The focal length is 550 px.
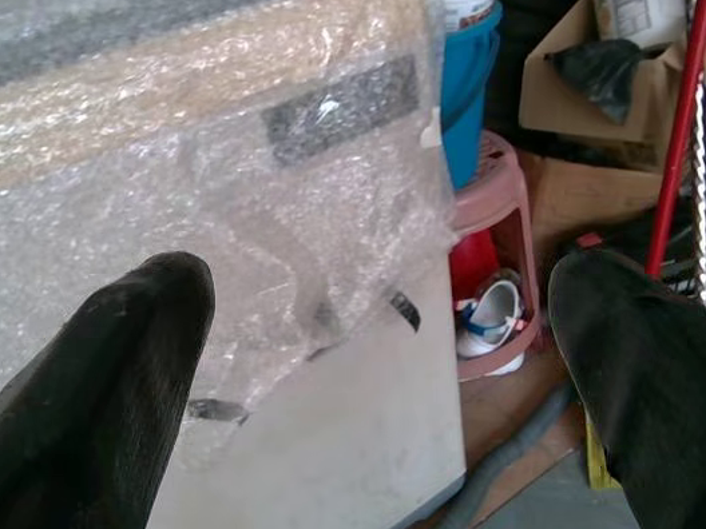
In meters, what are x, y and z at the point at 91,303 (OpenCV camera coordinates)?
(-0.036, 0.005, 0.075)

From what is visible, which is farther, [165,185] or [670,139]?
[670,139]

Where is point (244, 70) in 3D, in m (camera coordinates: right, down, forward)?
(-0.076, -0.137, 0.379)

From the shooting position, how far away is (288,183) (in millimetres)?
424

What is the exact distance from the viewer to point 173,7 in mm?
372

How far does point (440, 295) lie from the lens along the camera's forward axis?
1.938 feet

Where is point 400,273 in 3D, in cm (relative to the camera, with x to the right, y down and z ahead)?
(4.5, 0.8, 50.6)

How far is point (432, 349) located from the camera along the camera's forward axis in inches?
25.40

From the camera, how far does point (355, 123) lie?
434 mm

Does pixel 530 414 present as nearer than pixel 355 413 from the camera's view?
No

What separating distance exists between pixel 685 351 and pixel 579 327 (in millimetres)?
25

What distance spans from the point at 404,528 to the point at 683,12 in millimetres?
919

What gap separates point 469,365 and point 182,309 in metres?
0.909

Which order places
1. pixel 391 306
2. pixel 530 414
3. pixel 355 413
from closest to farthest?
1. pixel 391 306
2. pixel 355 413
3. pixel 530 414

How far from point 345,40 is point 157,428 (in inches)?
14.89

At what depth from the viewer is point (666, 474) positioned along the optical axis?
7.1 centimetres

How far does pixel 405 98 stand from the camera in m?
0.448

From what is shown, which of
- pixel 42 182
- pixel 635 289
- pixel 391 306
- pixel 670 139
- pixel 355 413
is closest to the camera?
pixel 635 289

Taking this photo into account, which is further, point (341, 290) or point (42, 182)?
point (341, 290)

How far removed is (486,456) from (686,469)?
3.070 feet

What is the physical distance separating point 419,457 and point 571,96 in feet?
1.990

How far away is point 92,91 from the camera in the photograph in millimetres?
342

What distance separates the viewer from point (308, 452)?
620 millimetres
